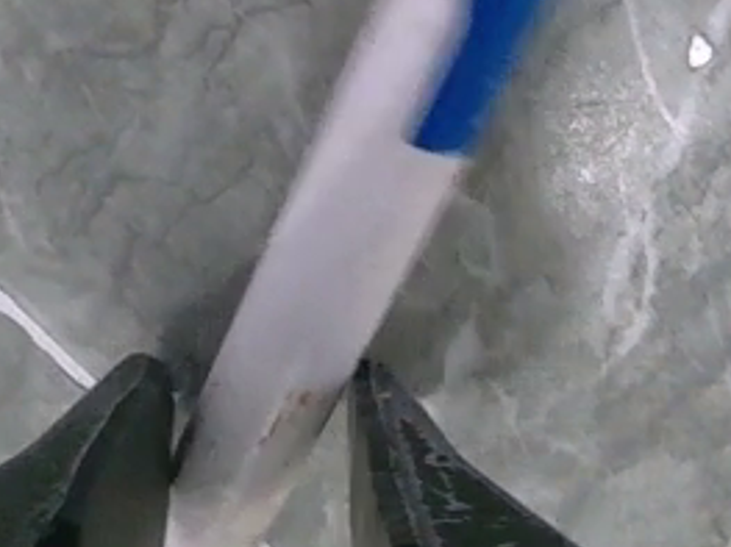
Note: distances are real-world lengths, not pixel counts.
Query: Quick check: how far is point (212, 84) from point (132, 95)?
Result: I'd say 0.9 cm.
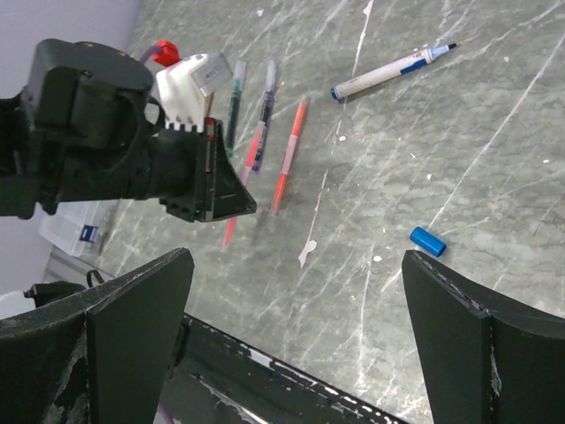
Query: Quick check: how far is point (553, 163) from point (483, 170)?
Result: I'd say 5.5 cm.
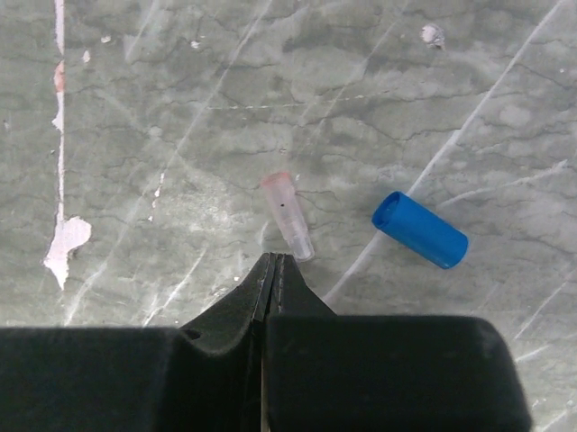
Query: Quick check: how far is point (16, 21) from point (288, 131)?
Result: I'd say 9.4 cm.
